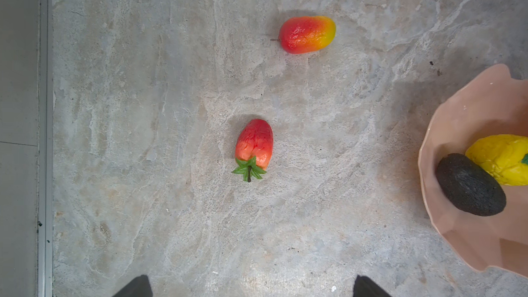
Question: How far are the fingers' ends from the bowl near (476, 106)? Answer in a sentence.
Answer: It measures 16.7 inches.

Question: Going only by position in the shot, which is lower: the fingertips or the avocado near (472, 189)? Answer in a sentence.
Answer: In the shot, the fingertips appear lower than the avocado near (472, 189).

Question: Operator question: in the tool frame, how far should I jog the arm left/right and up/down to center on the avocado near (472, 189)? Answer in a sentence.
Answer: The alignment correction needed for the avocado near (472, 189) in the gripper's frame is 11.8 inches to the right and 3.1 inches down.

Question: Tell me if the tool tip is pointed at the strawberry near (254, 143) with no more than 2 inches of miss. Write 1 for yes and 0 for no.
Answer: 1

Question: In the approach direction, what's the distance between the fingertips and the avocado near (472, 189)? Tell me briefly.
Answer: 7.1 inches forward.

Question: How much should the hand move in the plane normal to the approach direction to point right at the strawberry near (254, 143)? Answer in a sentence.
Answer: The gripper should go 0.1 inches to the right and 0.9 inches down.

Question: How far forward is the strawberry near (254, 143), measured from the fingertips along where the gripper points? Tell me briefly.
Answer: Around 7.9 inches to go.

